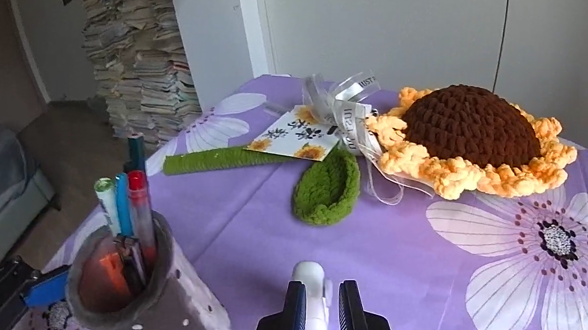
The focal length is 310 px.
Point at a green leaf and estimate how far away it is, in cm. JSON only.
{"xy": [326, 194], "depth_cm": 26.7}
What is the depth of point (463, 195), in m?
0.28
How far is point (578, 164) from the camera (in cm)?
29.9
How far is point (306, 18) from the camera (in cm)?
59.0
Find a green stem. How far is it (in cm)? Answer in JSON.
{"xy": [209, 162], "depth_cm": 31.7}
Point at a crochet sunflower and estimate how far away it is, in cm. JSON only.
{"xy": [469, 139], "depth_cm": 22.5}
